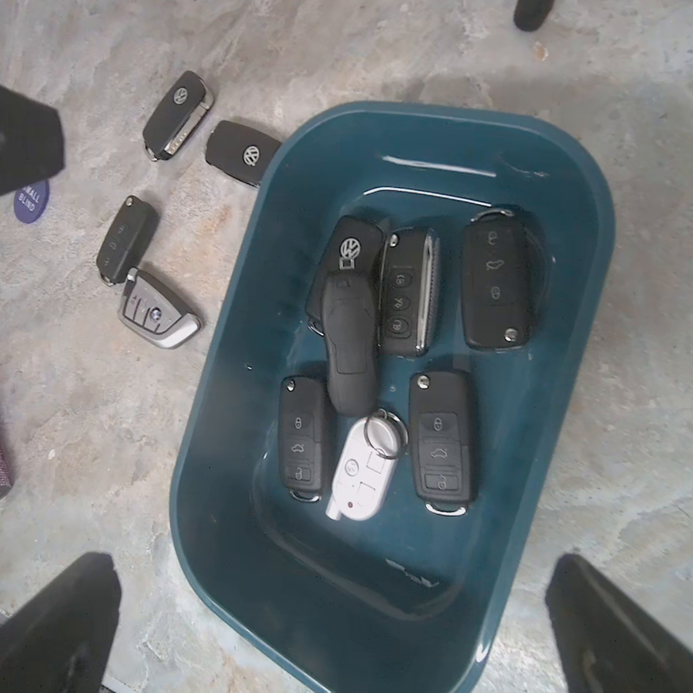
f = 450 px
A grasp on the smooth black car key @ (304, 404) requires a jaw opening of about 3.5 cm.
Measured in 3D, the distance from the glossy teal storage box @ (371, 605) to the silver car key @ (157, 318) is 22.9 cm.
In reality, the silver car key @ (157, 318) is 3.9 cm wide.
The smooth black car key @ (304, 404) sits 26.7 cm from the camera.
From the viewpoint of this photo, the silver car key @ (157, 318) is 33.7 cm away.
